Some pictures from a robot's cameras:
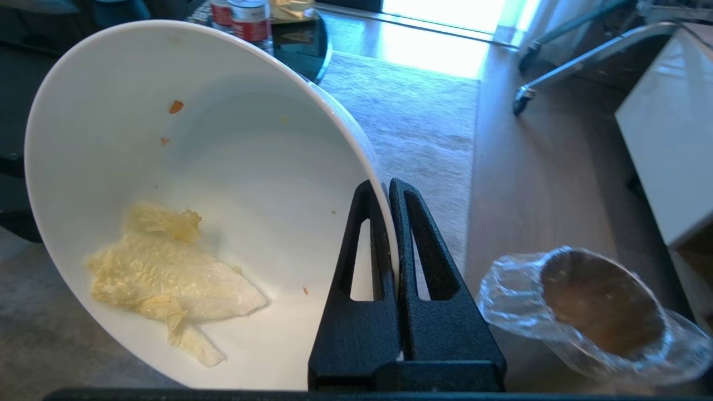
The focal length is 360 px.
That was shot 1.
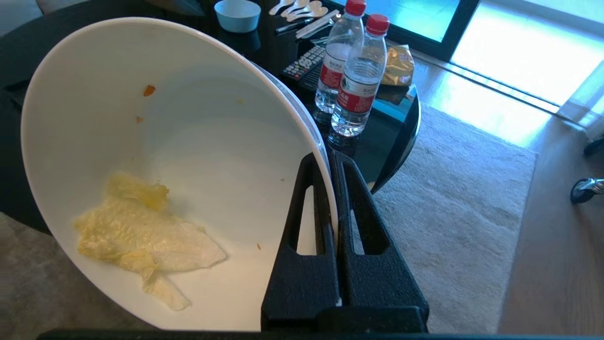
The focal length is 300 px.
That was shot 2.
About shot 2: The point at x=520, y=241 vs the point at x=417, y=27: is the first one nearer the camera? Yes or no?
yes
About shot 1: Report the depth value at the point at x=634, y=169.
122.7 cm
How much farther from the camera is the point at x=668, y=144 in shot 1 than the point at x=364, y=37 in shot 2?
57.3 cm
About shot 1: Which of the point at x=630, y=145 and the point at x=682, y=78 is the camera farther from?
the point at x=630, y=145
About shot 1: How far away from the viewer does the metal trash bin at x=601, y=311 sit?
65.7 cm
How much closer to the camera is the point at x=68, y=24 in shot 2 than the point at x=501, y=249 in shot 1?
25.7 cm
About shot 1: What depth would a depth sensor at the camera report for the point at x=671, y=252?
97.6 cm
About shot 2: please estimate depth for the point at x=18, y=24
92.6 cm
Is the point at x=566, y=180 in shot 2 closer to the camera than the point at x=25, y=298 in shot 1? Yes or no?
no
